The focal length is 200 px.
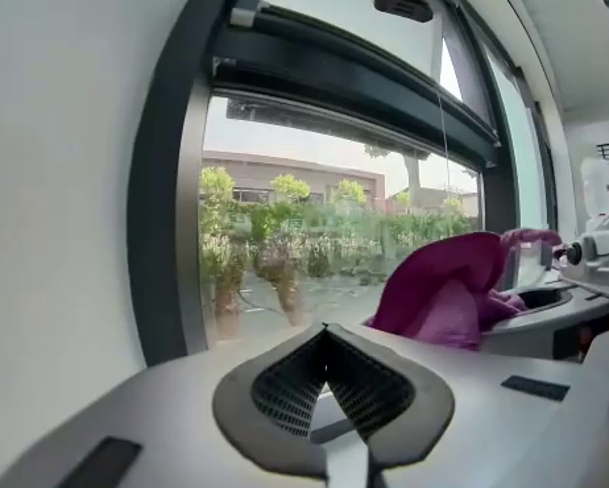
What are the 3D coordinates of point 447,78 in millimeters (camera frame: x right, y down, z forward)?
(600, -702, 558)

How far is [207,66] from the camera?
0.597ft

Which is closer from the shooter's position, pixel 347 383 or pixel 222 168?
pixel 347 383

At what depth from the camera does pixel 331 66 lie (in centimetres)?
24.1

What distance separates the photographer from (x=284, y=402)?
0.239 ft

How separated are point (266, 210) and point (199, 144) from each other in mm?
135

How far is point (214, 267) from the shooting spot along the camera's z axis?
28.9 centimetres

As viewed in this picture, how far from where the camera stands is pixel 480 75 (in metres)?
0.418

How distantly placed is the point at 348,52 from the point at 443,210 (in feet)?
1.547

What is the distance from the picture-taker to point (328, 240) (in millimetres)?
357

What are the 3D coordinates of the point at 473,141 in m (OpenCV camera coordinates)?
(0.458, -0.273, 0.391)

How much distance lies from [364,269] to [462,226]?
0.426 meters

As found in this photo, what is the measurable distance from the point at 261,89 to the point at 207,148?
120mm

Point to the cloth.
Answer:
(446, 289)

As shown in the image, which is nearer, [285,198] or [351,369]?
[351,369]

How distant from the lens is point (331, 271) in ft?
1.200

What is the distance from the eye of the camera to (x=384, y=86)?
27.3 cm

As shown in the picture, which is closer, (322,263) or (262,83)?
(262,83)
